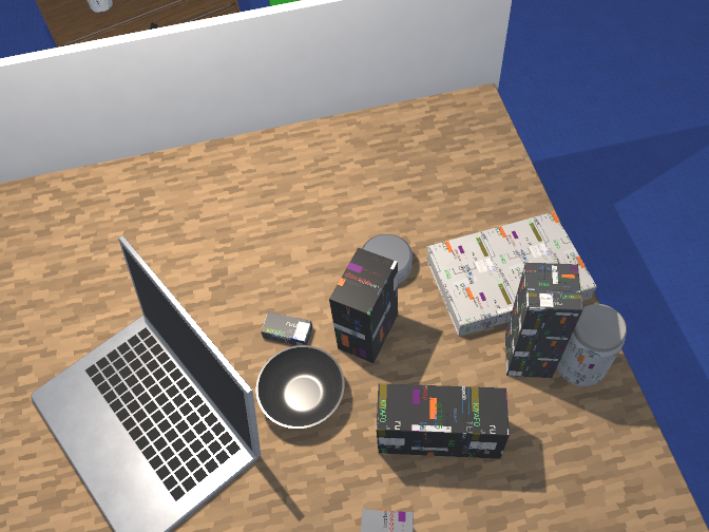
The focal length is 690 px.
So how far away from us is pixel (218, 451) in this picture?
~38.5 inches.

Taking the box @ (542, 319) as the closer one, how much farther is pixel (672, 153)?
~57.3 inches.

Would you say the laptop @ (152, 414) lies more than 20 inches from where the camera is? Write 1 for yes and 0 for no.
1

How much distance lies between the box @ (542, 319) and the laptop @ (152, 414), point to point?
~22.7 inches.

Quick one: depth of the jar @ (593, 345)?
~35.9 inches.

